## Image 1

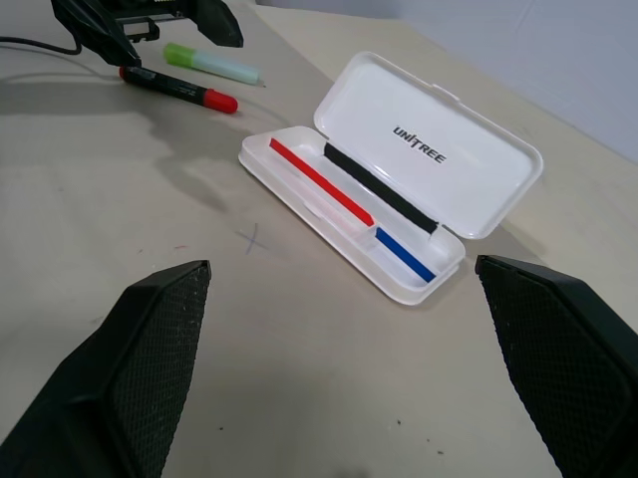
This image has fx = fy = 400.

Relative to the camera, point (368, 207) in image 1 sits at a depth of 33 cm.
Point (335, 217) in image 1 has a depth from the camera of 31 cm.
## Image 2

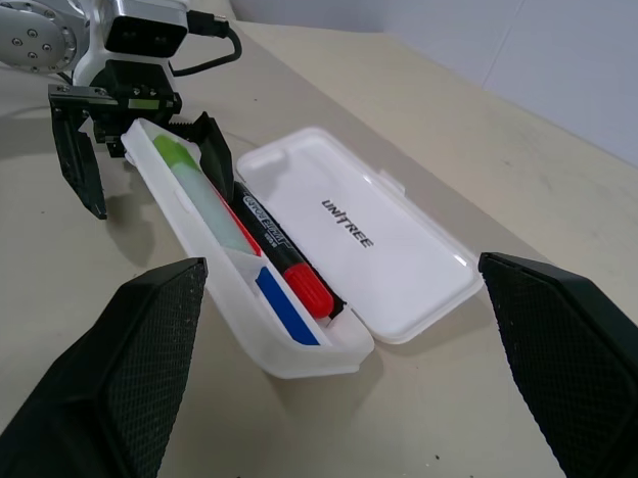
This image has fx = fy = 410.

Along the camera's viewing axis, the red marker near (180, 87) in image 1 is 38 cm out.
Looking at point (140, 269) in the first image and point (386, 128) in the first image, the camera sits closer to point (140, 269) in the first image.
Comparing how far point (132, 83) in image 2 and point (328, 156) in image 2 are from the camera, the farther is point (328, 156) in image 2.
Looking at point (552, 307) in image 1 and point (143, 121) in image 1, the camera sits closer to point (552, 307) in image 1.
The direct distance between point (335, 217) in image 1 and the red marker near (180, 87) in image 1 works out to 21 cm.
